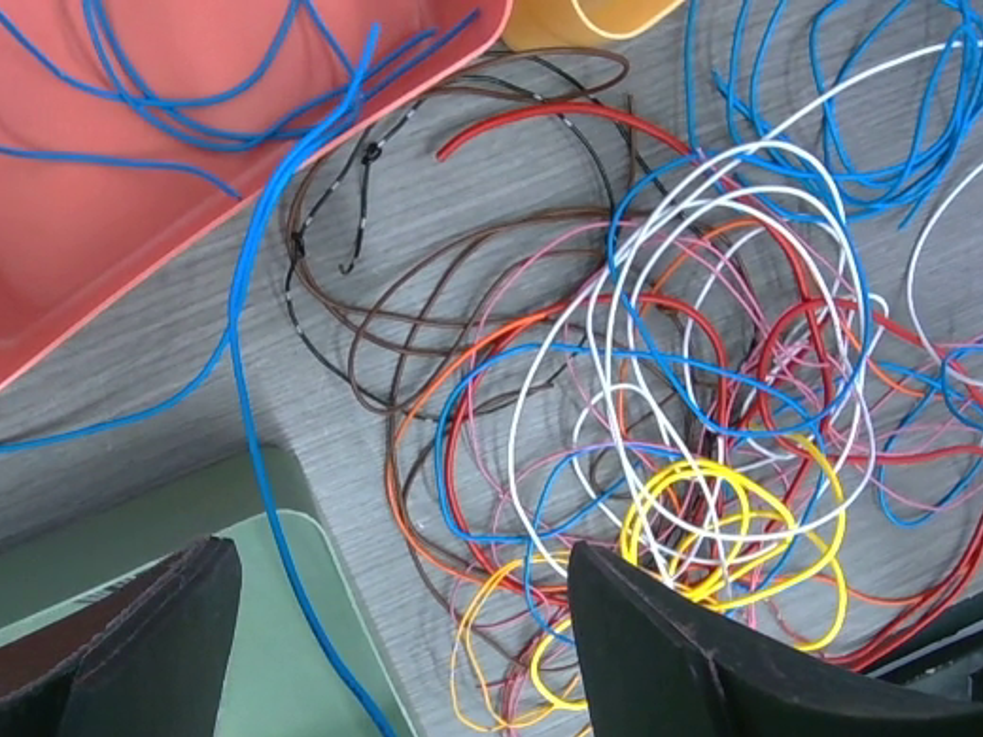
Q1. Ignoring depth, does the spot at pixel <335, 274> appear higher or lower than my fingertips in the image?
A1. higher

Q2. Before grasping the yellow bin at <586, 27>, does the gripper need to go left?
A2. no

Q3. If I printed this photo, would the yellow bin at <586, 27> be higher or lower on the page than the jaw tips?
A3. higher

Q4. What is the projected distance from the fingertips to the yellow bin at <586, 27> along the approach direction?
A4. about 0.121 m

